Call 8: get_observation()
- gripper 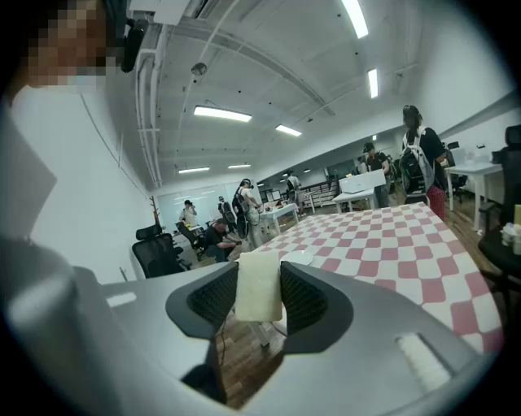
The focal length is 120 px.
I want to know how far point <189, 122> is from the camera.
Around 2.8 m

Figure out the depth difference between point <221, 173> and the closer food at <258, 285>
Around 5.5 m

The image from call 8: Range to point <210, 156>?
Around 4.8 m

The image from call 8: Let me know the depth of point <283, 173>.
Around 5.7 m

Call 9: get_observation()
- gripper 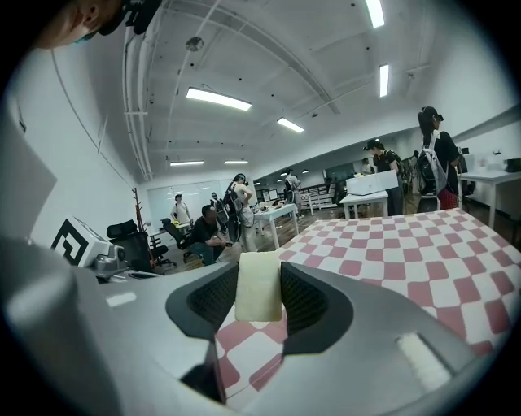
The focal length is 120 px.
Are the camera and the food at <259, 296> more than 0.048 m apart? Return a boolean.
True

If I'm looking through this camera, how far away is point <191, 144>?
Around 4.1 m

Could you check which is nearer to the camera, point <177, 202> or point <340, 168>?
Point <177, 202>

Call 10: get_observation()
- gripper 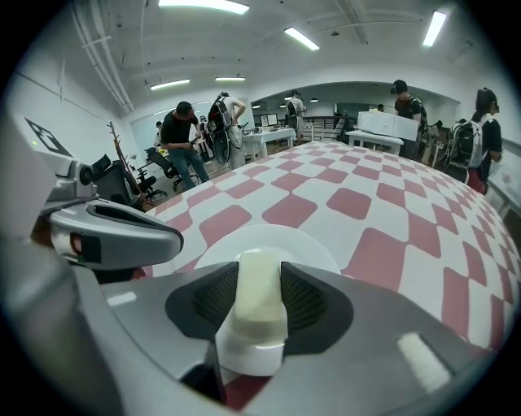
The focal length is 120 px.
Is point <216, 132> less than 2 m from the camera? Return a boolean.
True

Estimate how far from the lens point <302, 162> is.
Around 0.4 m

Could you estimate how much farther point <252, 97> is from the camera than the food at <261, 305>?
Around 4.2 m

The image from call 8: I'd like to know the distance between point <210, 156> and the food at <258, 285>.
Around 5.6 m

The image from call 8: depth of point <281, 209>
Around 2.4 m

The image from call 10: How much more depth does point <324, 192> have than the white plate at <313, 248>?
Around 0.1 m

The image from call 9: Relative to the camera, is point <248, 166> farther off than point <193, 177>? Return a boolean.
True

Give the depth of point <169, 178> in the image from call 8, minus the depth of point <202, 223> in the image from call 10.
4.3 m

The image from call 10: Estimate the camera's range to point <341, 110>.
Around 3.3 m

